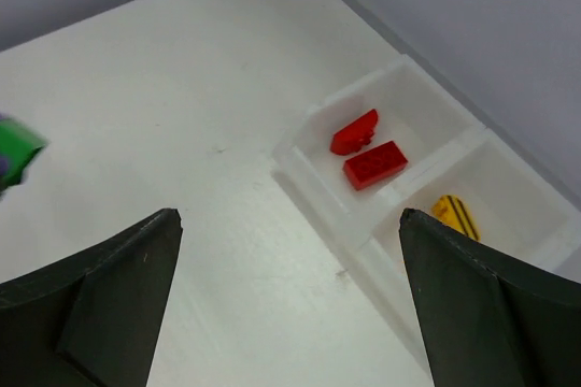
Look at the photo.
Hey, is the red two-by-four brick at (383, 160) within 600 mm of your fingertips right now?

yes

